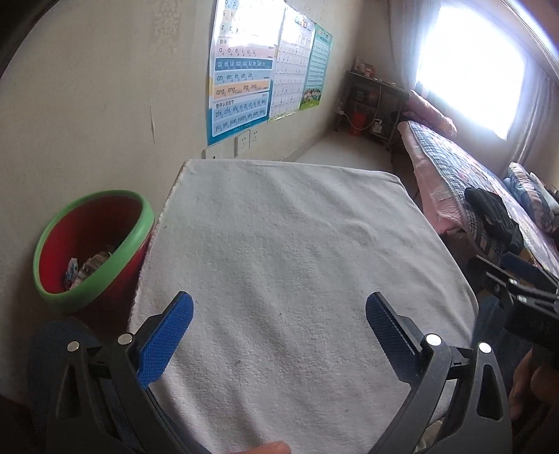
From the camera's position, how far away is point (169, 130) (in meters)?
0.448

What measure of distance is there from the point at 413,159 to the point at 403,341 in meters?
1.163

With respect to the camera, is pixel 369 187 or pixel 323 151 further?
pixel 323 151

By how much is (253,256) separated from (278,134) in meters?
0.938

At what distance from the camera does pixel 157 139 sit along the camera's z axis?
16.76 inches

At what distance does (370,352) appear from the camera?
0.209m

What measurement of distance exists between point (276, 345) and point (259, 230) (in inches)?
6.62

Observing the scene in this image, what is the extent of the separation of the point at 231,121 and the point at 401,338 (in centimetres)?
76.4

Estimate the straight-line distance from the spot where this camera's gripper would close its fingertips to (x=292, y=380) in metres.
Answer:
0.123

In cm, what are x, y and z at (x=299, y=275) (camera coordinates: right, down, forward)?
(2.5, 5.1, 27.4)

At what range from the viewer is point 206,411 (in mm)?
144

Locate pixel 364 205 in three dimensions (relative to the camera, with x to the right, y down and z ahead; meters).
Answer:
(0.169, -0.061, 0.407)

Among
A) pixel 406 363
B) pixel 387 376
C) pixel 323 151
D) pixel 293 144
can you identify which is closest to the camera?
pixel 406 363

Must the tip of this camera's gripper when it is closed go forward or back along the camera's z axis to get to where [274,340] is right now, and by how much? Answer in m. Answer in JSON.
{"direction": "forward", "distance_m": 0.079}

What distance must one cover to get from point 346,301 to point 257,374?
0.140 metres

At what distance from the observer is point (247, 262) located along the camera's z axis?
0.276 m

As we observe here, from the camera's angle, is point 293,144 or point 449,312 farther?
point 293,144

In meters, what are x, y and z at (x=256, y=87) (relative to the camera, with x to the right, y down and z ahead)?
(-0.088, -0.565, 0.674)

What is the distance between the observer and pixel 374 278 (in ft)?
0.937

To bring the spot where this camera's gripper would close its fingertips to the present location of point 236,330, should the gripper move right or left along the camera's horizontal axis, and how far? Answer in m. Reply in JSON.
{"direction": "left", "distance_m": 0.046}

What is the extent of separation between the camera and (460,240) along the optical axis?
0.424 metres

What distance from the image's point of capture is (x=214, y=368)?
0.579 ft

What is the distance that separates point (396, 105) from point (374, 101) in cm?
26.0

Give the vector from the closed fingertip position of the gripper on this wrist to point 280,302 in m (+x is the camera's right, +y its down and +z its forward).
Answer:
(0.001, 0.044, 0.112)

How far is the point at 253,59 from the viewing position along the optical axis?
560mm

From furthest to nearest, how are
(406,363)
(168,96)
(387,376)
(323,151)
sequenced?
(323,151), (168,96), (387,376), (406,363)

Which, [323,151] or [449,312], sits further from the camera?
[323,151]
